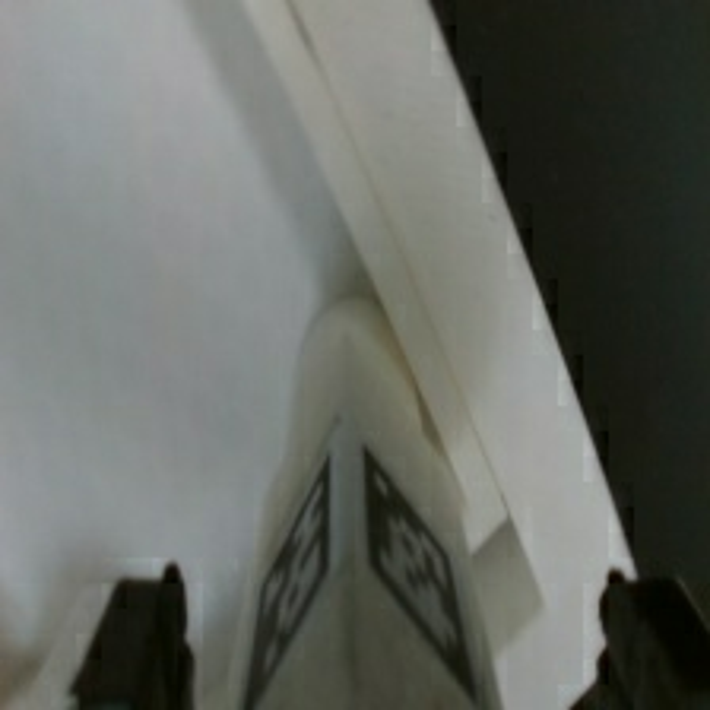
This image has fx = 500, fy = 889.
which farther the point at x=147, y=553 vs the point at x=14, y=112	the point at x=147, y=553
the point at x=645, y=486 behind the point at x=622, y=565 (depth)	0.028m
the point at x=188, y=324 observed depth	0.135m
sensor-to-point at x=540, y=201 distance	0.132m
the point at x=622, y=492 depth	0.151m
